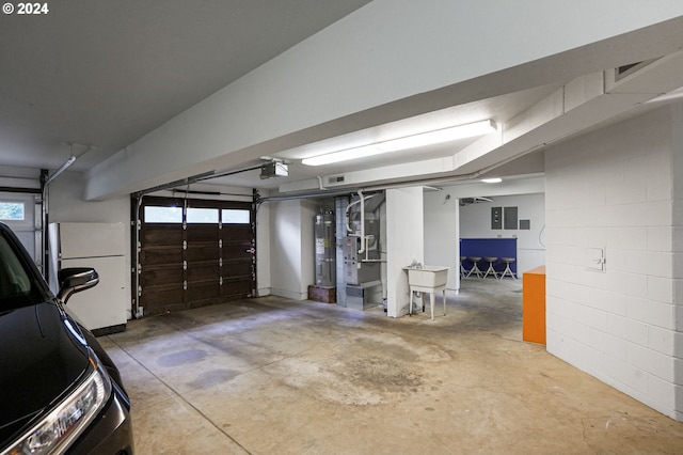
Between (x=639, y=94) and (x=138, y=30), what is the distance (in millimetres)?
2698

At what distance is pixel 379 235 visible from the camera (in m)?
6.84

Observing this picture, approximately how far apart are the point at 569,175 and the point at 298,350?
3.87 m

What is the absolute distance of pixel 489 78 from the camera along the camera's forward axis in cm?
125

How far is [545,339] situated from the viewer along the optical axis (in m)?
4.23

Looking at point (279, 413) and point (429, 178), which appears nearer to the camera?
point (279, 413)

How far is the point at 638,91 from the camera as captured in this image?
1.79m

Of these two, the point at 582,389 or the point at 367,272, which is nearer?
the point at 582,389

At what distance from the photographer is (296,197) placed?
21.8 ft

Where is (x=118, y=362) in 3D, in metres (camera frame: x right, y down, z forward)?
(-2.64, 1.60, 3.90)

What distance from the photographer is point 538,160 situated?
447cm

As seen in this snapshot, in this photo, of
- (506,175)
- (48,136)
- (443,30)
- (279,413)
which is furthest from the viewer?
(506,175)

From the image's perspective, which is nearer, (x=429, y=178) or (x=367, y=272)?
(x=429, y=178)

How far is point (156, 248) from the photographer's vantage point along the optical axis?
20.8ft

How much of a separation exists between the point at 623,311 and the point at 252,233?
675 cm

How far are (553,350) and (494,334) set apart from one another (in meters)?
0.90

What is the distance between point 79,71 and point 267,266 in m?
6.38

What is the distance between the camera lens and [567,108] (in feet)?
6.93

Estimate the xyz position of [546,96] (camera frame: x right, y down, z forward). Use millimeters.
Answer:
(1443, -918, 2311)

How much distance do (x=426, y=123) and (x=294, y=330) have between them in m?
3.68

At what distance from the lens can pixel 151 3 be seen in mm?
1440

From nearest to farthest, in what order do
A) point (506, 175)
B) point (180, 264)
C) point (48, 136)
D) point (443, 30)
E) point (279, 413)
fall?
point (443, 30) → point (279, 413) → point (48, 136) → point (506, 175) → point (180, 264)

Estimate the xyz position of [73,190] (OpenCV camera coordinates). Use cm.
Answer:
(-447, -61, 548)
